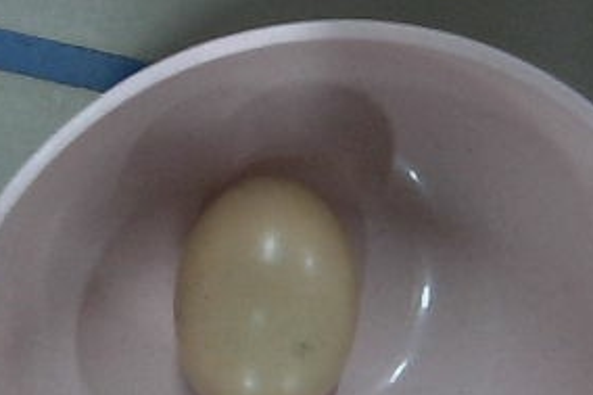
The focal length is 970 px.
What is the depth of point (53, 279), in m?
0.204
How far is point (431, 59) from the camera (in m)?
0.180
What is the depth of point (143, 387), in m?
0.225
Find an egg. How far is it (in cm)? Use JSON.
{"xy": [266, 297], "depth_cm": 20.1}
